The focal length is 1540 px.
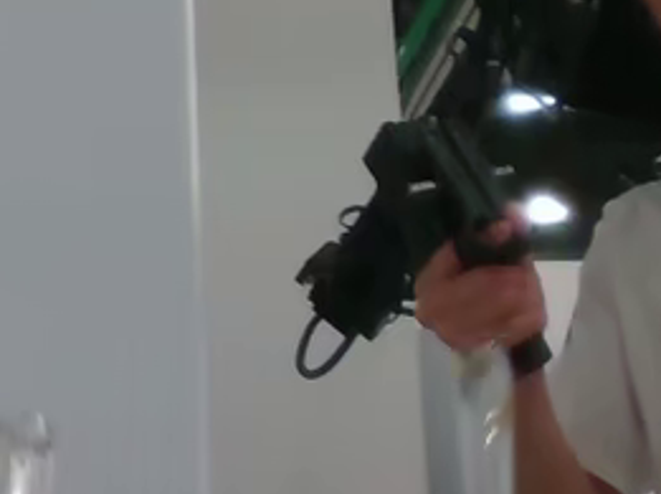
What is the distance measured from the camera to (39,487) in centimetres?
75.4

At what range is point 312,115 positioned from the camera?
75.85 inches

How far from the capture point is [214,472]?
1.804 m

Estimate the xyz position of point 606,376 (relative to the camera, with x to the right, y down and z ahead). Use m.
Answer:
(0.213, 0.099, 1.224)

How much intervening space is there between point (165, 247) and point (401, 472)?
3.526ft

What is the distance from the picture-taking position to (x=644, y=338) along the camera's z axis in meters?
1.198

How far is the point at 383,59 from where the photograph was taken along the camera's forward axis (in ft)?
6.413

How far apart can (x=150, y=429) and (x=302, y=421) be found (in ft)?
3.497

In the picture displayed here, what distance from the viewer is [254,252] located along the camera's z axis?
187.6 cm

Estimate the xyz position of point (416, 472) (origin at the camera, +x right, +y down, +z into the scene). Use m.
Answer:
(0.099, 0.261, 1.828)

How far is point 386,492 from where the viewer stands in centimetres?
181.7

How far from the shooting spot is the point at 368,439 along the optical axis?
1.831m

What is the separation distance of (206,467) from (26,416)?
0.305 feet

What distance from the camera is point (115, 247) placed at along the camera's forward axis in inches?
31.17

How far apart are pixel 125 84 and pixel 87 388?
0.165m

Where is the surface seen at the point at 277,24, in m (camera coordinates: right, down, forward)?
(-0.067, -0.284, 1.951)
